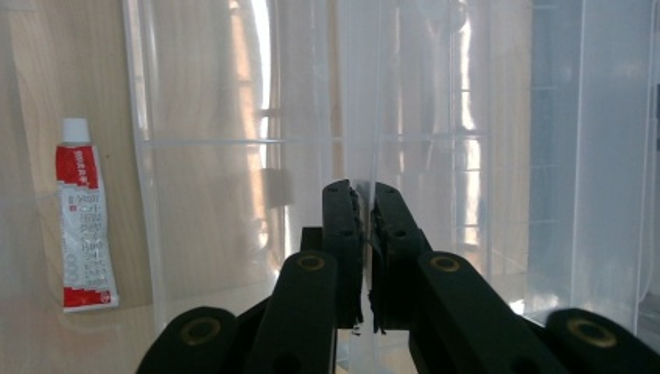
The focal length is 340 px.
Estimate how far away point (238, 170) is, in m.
0.277
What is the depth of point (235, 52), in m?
0.267
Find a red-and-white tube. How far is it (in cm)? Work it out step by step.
Location: (91, 289)
Edges: (80, 119), (91, 309)
Span in pixels = √((91 − 80)² + (309 − 119)²) = 190 px
Physical span ≈ 13.5 cm
Depth = focal length × physical span ÷ span in pixels = 340 × 13.5 ÷ 190 = 24.2 cm
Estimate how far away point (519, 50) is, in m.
0.346
